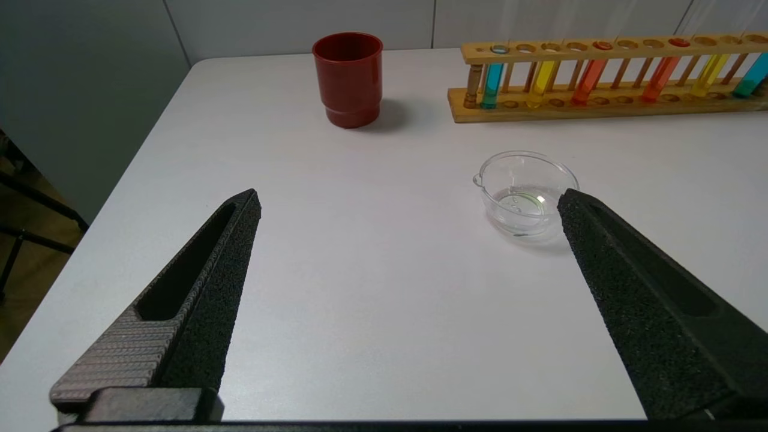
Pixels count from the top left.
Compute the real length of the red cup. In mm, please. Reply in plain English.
I'd guess 117 mm.
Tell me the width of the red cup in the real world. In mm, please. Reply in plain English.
73 mm, roughly.
